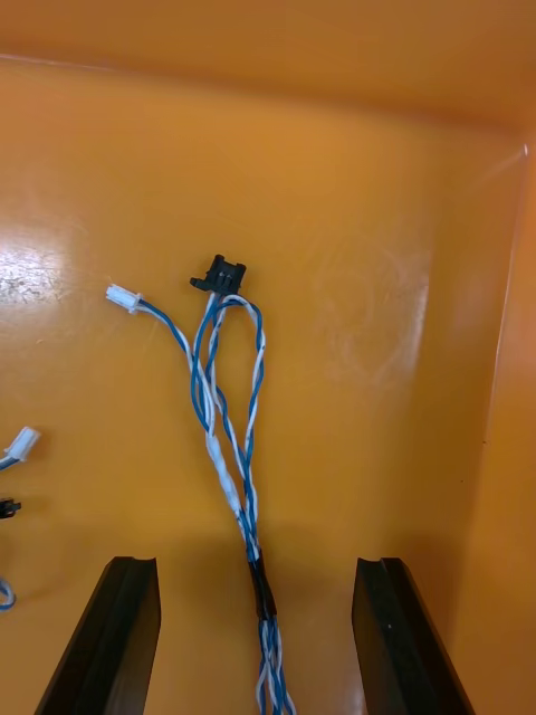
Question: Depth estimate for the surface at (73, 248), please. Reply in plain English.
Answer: From the lens, the surface at (73, 248) is about 11.8cm away.

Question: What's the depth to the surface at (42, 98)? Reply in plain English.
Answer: The surface at (42, 98) lies at roughly 11.7cm from the camera.

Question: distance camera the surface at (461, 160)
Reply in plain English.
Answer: The camera is separated from the surface at (461, 160) by 12.3cm.

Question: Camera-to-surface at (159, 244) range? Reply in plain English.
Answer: Measured from the camera, the surface at (159, 244) is 11.9cm away.

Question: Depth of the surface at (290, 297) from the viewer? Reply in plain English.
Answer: From the lens, the surface at (290, 297) is about 12.2cm away.

